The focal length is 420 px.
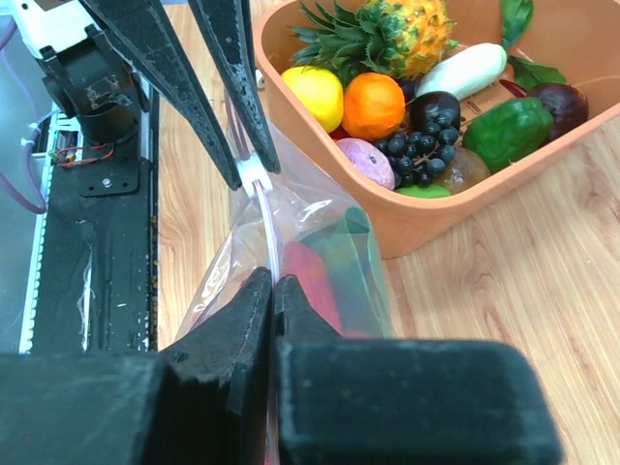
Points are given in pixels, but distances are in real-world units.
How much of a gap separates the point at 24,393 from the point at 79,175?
0.54m

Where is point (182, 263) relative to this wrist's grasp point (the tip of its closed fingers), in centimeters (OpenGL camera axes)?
(-13.2, -1.7, -31.6)

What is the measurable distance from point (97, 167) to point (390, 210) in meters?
0.37

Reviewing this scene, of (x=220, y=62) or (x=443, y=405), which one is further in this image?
(x=220, y=62)

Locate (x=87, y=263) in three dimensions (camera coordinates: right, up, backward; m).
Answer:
(-0.249, -0.034, -0.452)

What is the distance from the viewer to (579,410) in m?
0.43

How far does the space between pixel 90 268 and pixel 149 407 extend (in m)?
0.48

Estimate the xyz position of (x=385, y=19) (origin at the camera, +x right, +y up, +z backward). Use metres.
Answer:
(0.075, 0.214, -0.419)

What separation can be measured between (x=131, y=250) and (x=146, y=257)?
0.02 metres

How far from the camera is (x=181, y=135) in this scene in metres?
0.54

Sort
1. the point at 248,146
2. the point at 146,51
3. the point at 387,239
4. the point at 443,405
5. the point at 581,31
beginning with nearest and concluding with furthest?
the point at 443,405 < the point at 146,51 < the point at 248,146 < the point at 387,239 < the point at 581,31

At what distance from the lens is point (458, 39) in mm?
591

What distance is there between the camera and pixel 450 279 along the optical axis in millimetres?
479

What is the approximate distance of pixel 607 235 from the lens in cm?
52.1

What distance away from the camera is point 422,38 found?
430 mm

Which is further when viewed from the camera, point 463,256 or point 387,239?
point 463,256

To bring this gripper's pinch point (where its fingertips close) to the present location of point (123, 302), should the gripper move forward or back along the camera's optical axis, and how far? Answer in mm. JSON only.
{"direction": "forward", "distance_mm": 290}

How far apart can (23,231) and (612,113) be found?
0.62 meters

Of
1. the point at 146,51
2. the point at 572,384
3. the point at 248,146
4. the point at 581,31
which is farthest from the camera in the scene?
the point at 581,31

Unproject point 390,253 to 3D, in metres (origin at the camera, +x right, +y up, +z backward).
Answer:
(0.086, -0.022, -0.449)

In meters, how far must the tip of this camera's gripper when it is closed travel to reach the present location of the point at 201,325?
0.06

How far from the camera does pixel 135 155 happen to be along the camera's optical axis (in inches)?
20.24

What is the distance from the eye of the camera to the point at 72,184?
494 mm

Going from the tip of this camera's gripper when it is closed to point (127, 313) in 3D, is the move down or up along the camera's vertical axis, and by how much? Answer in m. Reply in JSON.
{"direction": "down", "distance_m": 0.069}

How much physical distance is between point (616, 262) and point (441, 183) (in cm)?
24.3

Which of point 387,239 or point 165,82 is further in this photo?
point 387,239

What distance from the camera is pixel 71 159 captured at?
0.51m
